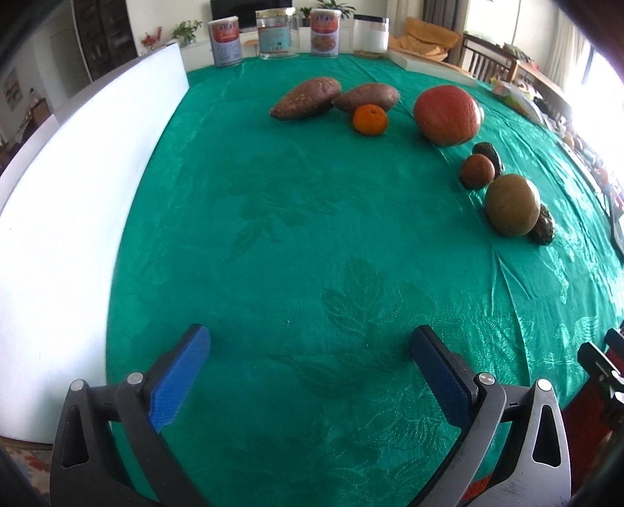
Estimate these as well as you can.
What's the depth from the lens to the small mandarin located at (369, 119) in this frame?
roughly 183 mm

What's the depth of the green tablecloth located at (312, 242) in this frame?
roughly 140 mm

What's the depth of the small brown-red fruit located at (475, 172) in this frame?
roughly 151 mm

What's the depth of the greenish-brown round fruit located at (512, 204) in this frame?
roughly 121 mm

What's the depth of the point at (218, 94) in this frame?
roughly 274 mm

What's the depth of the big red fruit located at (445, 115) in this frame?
roughly 158 mm

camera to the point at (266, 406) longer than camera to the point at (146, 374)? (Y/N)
Y

